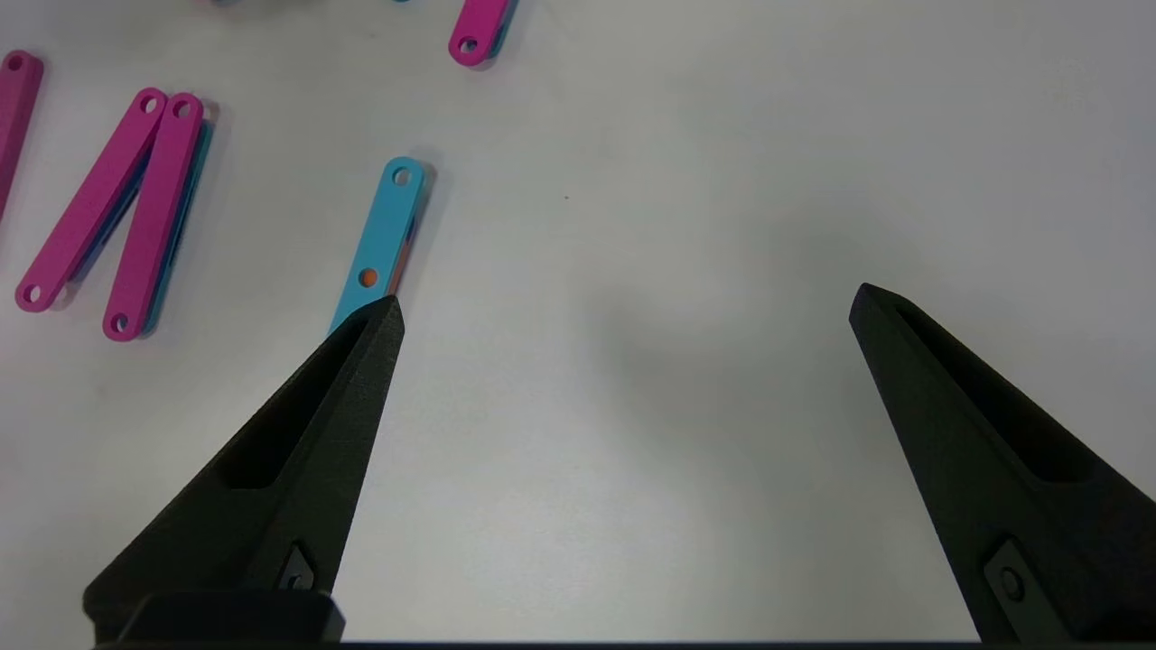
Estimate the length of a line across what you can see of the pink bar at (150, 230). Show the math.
Physical size ≈ 12.8 cm
Opposite edges: (119, 340), (189, 94)
Apparent size = √((189 - 119)² + (340 - 94)²) = 256 px
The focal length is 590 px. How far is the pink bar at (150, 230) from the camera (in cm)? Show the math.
Distance = focal length × physical size / apparent size = 590 × 12.8 / 256 = 29.5 cm
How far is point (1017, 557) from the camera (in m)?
0.073
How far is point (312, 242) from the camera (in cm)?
28.7
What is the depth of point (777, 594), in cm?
23.4
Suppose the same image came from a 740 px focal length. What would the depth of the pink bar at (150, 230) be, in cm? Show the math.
Distance = focal length × physical size / apparent size = 740 × 12.8 / 256 = 37.0 cm
